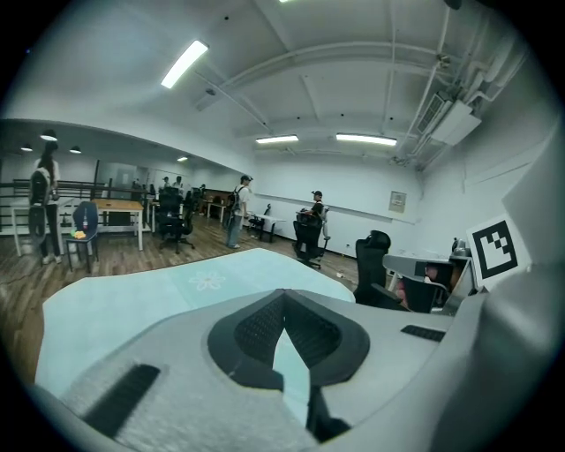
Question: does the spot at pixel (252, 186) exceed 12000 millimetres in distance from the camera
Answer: no

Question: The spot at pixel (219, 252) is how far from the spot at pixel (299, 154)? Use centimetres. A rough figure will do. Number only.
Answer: 395

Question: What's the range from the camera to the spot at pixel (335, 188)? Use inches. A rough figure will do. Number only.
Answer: 153

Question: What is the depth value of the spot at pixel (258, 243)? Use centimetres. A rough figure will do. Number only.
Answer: 381

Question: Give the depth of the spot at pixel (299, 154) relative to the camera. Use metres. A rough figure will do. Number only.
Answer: 4.32

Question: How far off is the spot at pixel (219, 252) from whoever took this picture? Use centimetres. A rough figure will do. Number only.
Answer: 263

